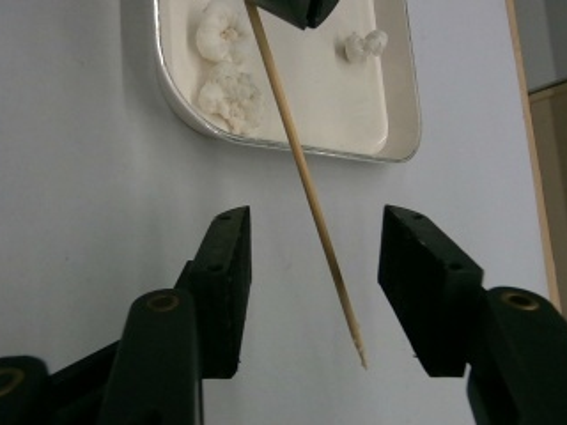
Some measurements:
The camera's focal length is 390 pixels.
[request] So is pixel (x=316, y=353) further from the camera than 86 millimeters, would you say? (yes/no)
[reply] yes
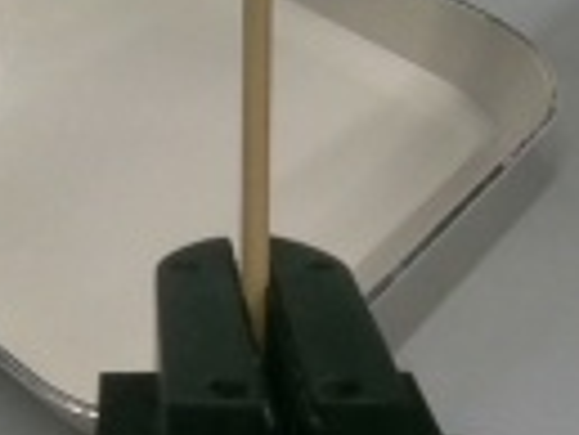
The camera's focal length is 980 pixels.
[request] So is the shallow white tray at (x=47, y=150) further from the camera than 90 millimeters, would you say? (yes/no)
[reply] yes
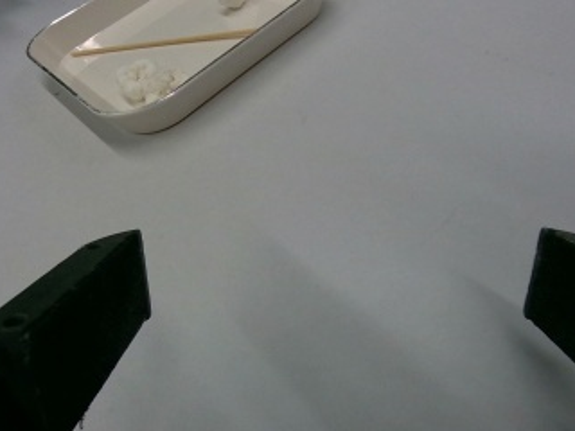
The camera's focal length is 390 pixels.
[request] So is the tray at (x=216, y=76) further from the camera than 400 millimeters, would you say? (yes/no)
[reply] no
